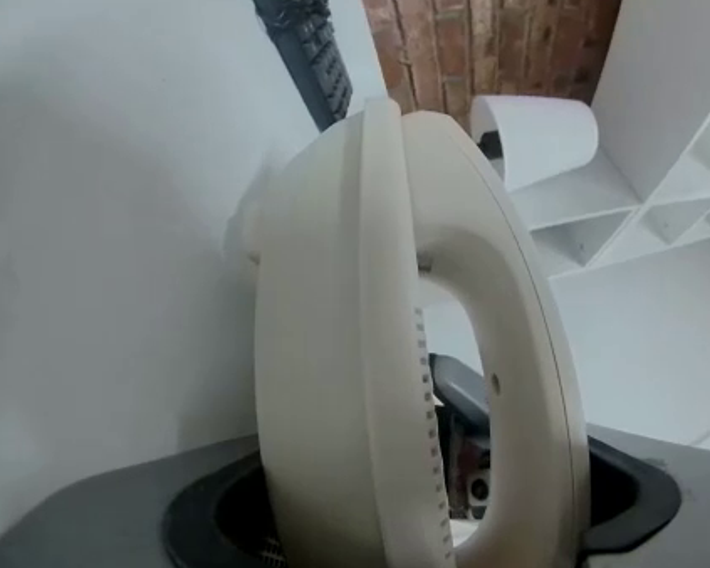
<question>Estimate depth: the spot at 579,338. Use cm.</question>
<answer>Estimated at 67.9 cm.</answer>
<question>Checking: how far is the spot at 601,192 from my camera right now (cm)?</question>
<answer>31.1 cm from the camera.</answer>
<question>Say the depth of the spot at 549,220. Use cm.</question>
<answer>Maybe 33.6 cm.</answer>
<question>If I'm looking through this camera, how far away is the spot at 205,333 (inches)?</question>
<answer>Somewhere near 4.6 in.</answer>
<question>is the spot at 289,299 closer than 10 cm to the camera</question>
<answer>Yes</answer>
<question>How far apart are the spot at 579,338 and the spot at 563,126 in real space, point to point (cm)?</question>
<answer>Roughly 81.4 cm.</answer>
